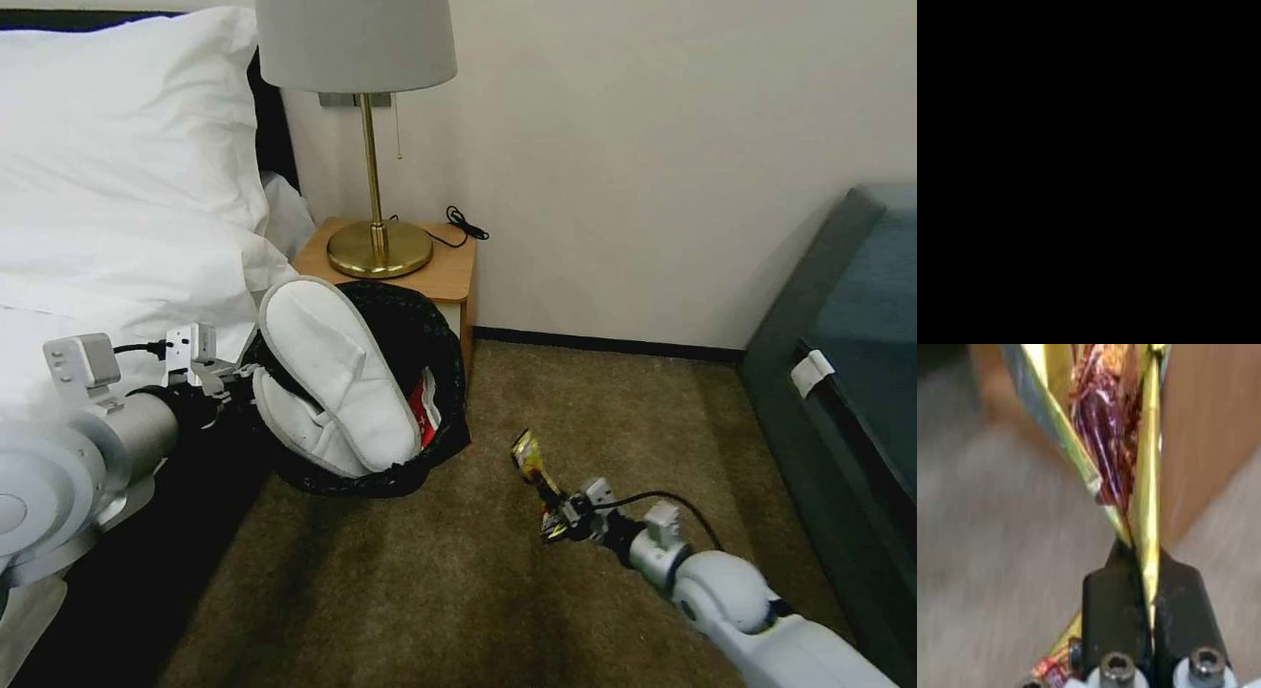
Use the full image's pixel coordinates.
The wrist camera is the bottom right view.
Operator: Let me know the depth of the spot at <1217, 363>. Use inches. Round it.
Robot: 20 in
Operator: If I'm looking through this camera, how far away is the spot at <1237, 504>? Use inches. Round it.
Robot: 24 in
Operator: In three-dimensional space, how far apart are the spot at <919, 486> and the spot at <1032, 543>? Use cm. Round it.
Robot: 23 cm
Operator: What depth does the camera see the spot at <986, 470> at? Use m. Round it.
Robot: 0.69 m
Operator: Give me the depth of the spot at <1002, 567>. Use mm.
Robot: 557 mm
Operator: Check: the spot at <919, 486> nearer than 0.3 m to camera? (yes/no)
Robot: no
